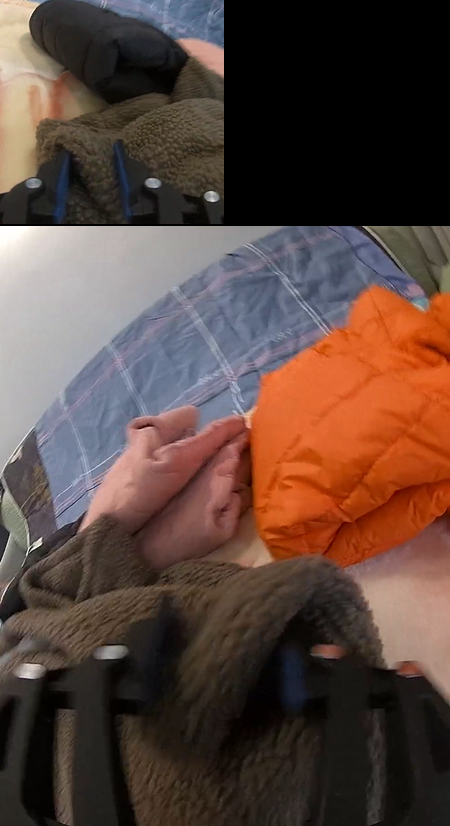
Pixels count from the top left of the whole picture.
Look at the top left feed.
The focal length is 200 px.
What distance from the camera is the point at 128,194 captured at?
79 millimetres

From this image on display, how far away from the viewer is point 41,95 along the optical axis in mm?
232

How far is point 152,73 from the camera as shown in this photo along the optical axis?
0.26 metres

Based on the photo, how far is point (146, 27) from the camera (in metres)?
0.25

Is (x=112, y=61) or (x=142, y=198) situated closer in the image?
(x=142, y=198)

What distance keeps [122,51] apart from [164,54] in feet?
0.24

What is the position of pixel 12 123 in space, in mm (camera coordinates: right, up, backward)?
(-103, -13, -190)

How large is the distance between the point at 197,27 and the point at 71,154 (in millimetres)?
1141

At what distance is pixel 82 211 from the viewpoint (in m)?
0.10

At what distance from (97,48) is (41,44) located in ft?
0.58

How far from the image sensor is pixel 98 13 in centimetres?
25.5

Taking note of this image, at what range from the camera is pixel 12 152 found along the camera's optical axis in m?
0.17

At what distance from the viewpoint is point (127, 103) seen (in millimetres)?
225

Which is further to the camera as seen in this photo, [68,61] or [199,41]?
[199,41]

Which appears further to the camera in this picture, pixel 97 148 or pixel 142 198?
pixel 97 148

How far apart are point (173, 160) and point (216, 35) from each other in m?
1.23

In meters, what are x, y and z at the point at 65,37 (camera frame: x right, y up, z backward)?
(-0.062, 0.102, -0.255)
